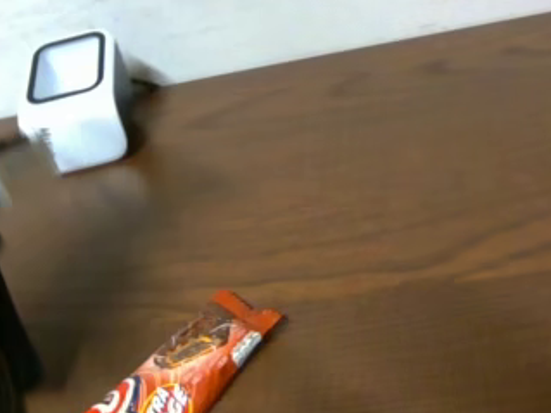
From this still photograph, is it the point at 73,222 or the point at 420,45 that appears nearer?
the point at 73,222

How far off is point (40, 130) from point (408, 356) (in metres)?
0.355

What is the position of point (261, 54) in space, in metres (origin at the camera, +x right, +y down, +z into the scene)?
(-0.015, -0.161, 0.588)

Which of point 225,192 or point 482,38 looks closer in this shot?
point 225,192

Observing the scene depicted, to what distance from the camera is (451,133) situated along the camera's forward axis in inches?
16.55

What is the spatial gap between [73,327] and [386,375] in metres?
0.191

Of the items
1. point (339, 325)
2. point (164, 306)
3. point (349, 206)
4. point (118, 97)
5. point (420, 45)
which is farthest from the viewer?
point (420, 45)

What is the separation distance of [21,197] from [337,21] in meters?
0.344

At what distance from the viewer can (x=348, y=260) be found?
0.339 meters

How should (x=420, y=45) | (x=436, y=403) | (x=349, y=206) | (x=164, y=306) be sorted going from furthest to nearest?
1. (x=420, y=45)
2. (x=349, y=206)
3. (x=164, y=306)
4. (x=436, y=403)

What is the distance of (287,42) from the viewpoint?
57.9 cm

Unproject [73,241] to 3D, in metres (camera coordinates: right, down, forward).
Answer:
(-0.149, 0.025, 0.417)

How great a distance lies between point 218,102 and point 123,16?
0.138 meters

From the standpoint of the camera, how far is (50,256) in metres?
0.408

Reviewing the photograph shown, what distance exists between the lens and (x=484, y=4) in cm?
54.7

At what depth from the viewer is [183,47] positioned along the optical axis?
0.586 m

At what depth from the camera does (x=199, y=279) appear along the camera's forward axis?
1.163 feet

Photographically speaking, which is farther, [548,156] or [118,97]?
[118,97]

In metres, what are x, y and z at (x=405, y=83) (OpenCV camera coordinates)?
(0.116, -0.110, 0.498)

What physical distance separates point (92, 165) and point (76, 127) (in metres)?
0.038

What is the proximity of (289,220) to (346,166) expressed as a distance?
0.219 ft

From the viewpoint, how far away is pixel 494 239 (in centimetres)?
32.5

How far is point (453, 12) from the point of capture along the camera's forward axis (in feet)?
1.819
